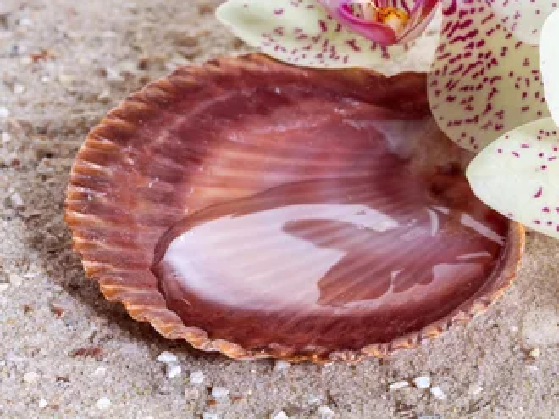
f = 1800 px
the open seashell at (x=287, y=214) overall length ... 0.089 m
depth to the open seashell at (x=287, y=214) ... 0.359 m
